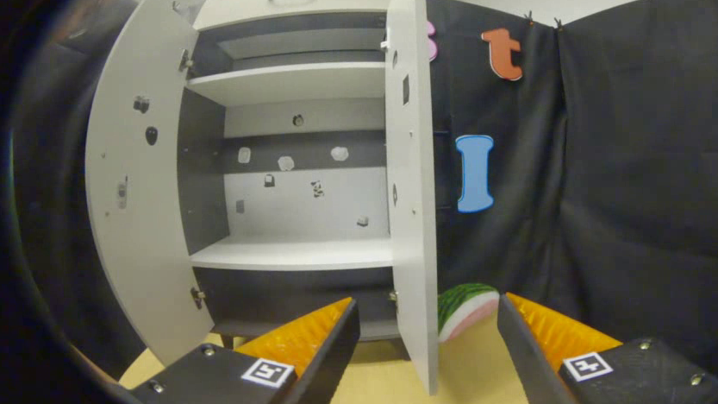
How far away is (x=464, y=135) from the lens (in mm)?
872

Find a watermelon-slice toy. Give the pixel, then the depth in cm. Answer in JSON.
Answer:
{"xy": [465, 304], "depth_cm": 66.9}

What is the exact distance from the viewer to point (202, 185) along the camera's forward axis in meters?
0.67

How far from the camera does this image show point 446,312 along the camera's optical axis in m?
0.66

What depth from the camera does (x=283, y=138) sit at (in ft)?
2.64

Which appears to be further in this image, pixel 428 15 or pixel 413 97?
pixel 428 15

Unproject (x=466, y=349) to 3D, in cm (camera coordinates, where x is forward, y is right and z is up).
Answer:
(62.0, 26.5, -46.5)

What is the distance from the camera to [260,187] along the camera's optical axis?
81.9cm

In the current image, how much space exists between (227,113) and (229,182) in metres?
0.24

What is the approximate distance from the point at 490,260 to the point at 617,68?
1.04 m

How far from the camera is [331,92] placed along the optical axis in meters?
0.72

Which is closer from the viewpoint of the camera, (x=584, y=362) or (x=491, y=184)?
(x=584, y=362)

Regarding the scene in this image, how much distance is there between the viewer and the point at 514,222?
36.15 inches

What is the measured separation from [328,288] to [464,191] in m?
0.58

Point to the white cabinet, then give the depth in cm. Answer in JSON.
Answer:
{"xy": [293, 85], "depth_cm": 63.8}

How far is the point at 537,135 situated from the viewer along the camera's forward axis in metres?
0.89

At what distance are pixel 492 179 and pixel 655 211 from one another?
640 millimetres

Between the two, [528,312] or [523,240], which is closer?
[528,312]

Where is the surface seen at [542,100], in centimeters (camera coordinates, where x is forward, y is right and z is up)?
(88.8, 73.9, 48.0)
